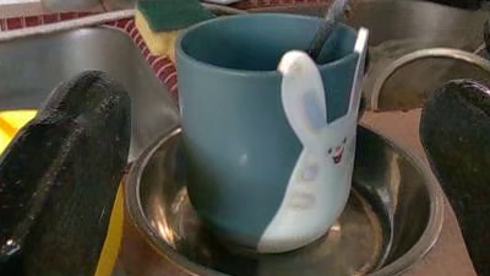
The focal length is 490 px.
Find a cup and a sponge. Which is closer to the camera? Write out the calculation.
Cup: at (268, 117), depth: about 19.1 cm
Sponge: at (162, 19), depth: about 47.8 cm
Compare the depths: 19.1 < 47.8
Closer: cup
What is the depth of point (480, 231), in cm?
8.1
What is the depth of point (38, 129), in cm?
7.7
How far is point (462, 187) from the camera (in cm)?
8.7
